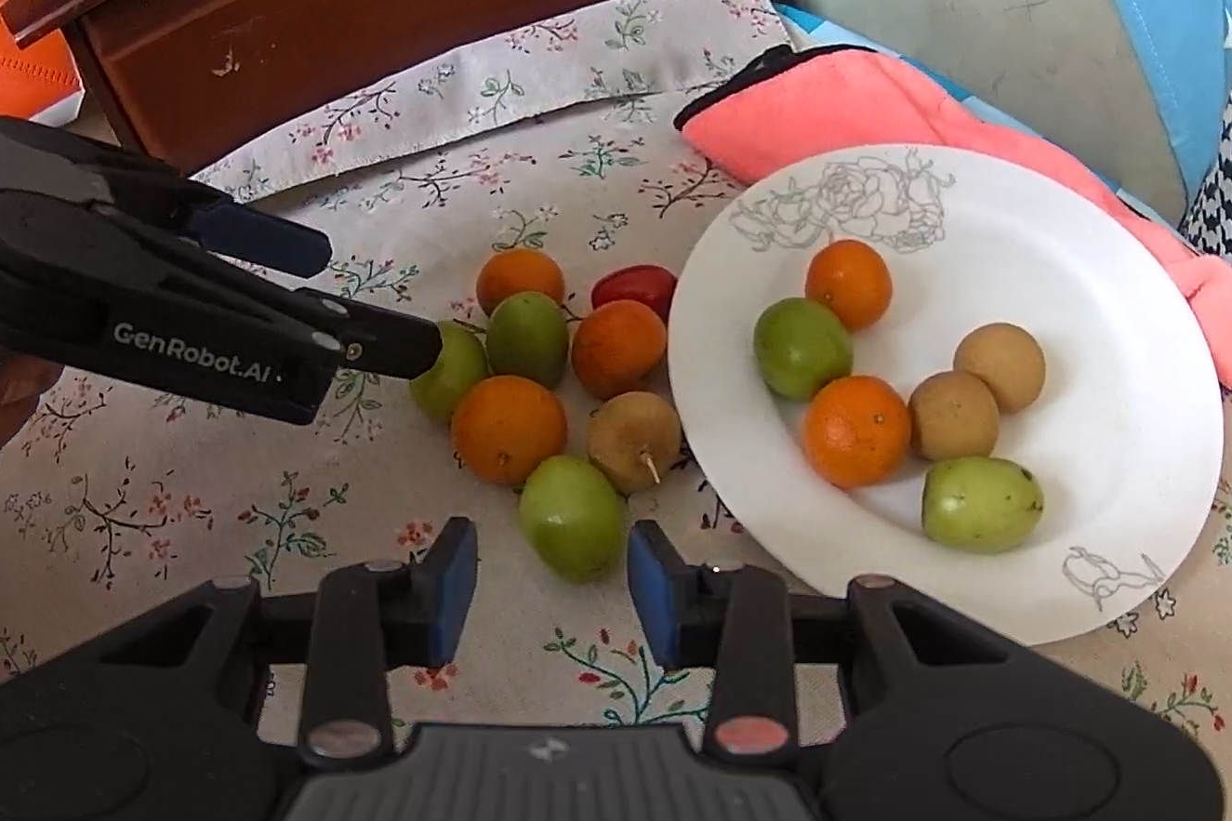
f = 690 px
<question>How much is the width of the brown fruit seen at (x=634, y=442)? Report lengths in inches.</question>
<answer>The brown fruit seen at (x=634, y=442): about 1.1 in.</answer>
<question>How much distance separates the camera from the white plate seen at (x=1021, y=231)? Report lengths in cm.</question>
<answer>Somewhere near 22.2 cm.</answer>
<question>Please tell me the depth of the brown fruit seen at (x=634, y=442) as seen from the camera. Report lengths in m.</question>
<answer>I'd say 0.191 m.</answer>
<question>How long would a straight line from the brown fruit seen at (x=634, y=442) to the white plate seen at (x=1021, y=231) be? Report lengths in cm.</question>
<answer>I'd say 18.2 cm.</answer>
